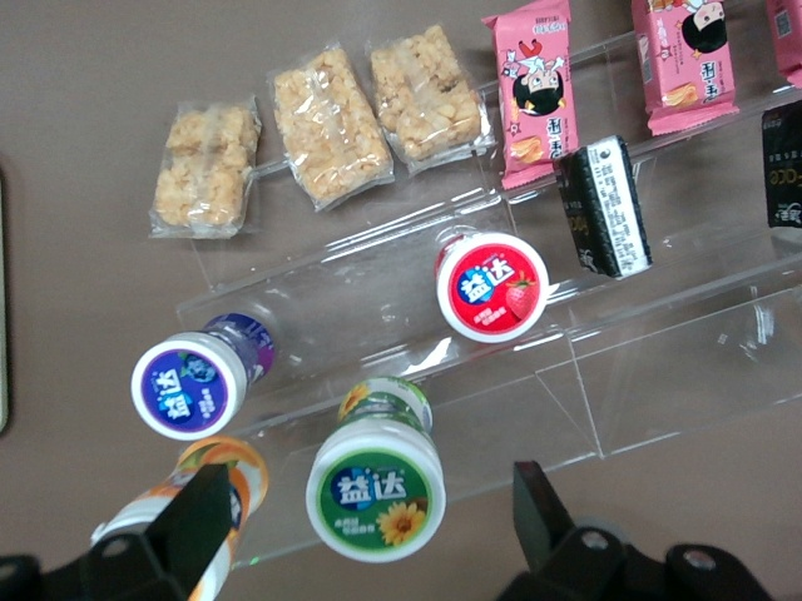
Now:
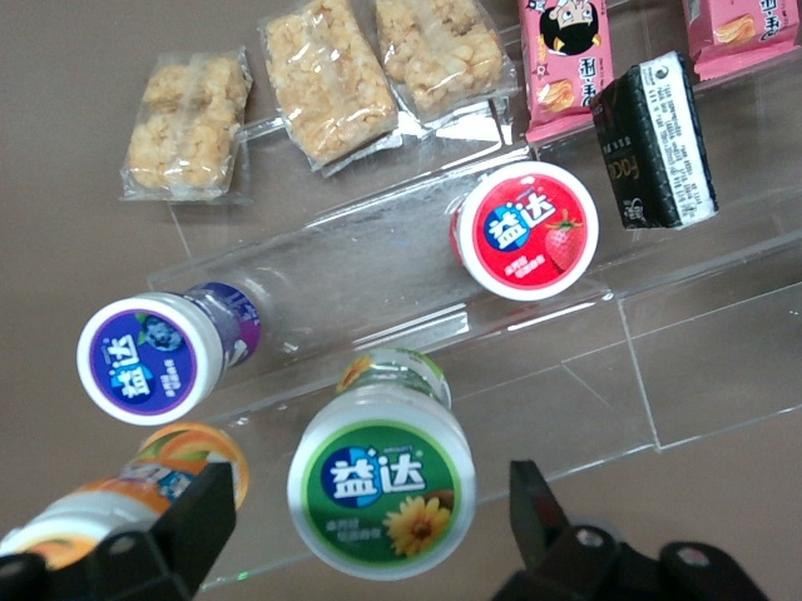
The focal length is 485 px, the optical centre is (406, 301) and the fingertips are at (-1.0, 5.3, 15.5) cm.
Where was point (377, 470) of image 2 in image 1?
[371, 483]
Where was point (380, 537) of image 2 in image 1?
[374, 531]
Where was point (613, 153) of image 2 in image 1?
[570, 210]
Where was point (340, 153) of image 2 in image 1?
[340, 194]
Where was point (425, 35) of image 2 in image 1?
[414, 92]
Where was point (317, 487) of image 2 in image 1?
[328, 496]
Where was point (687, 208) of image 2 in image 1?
[625, 263]
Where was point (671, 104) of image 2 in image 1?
[612, 179]
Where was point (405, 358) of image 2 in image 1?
[394, 387]
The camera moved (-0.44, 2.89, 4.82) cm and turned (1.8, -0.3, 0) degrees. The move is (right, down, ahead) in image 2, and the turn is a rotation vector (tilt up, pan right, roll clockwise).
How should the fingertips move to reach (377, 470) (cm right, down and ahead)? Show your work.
Same point in image 1: (371, 483)
Lens distortion: small
Without the rotation = (371, 483) rotated by (-1.8, 0.3, 0) degrees = (373, 501)
Shift in y = 501 - 470 = 31 px
Pixels from centre = 501 - 301 = 200 px
Depth = (focal length * move down - pixels from centre * move ahead) / shift = (485 * 2.89 - 200 * 4.82) / 31 = (1401.65 - 964) / 31 = 437.65 / 31 = 14.1 cm
Right of the camera = (x - centre x) * depth / focal length = (377 - 406) * 14.1 / 485 = -0.8 cm
Down from the camera = (y - centre y) * depth / focal length = (470 - 301) * 14.1 / 485 = 4.9 cm
From the fingertips = (right, down, depth) - fingertips = (-0.8, 4.9, 14.1) - (-1.0, 5.3, 15.5) = (0.2, -0.4, -1.4) cm
Between the fingers? yes
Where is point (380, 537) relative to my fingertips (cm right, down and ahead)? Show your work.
Same point in image 1: (374, 531)
Lens distortion: small, but there's too little parallax to triangulate reliably
Depth ≈ 13.8 cm
Right of the camera = (x - centre x) * depth / focal length = (380 - 406) * 13.8 / 485 = -0.7 cm
Down from the camera = (y - centre y) * depth / focal length = (537 - 301) * 13.8 / 485 = 6.7 cm
From the fingertips = (right, down, depth) - fingertips = (-0.7, 6.7, 13.8) - (-1.0, 5.3, 15.5) = (0.3, 1.4, -1.7) cm
Between the fingers? maybe
